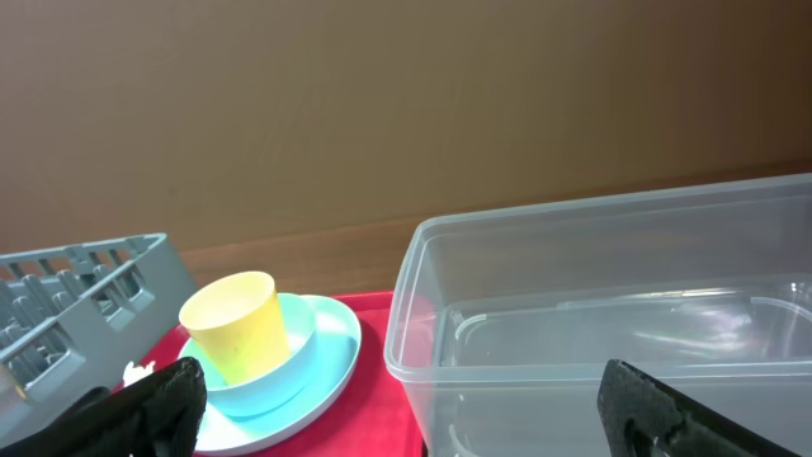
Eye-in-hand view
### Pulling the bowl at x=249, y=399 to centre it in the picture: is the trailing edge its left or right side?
Left.

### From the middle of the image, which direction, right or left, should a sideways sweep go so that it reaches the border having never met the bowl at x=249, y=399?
Right.

